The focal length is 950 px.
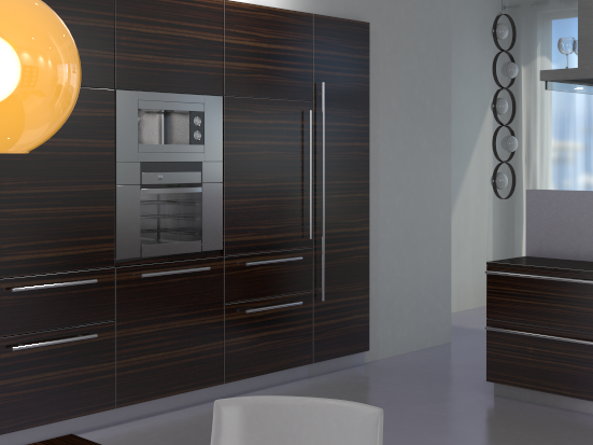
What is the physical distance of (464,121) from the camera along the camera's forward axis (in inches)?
368

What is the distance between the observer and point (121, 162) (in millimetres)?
5446

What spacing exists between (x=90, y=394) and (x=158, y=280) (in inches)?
29.4

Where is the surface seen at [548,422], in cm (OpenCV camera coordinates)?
(144, 114, 548)

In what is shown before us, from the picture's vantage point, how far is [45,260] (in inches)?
202

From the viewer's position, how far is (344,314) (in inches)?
269

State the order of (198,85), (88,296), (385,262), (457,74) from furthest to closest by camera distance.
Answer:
(457,74), (385,262), (198,85), (88,296)

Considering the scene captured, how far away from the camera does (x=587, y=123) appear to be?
9150 millimetres

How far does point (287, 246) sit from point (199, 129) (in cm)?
107

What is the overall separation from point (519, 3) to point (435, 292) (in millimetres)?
3615

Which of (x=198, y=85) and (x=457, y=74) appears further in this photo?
(x=457, y=74)

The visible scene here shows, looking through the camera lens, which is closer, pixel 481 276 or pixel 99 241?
pixel 99 241

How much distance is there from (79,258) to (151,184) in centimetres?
102

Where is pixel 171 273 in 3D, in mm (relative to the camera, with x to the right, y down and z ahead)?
(-730, 294, 5657)

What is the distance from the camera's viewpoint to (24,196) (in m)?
5.01

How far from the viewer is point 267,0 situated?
20.5 ft

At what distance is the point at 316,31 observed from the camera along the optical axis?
21.3ft

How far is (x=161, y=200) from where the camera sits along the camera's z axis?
564cm

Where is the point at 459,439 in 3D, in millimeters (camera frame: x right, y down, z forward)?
(878, 1164, 5194)

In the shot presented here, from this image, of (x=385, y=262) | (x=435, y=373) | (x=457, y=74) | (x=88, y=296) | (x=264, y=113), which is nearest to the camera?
(x=88, y=296)

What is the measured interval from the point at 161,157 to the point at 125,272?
2.29ft

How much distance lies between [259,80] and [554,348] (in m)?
2.48
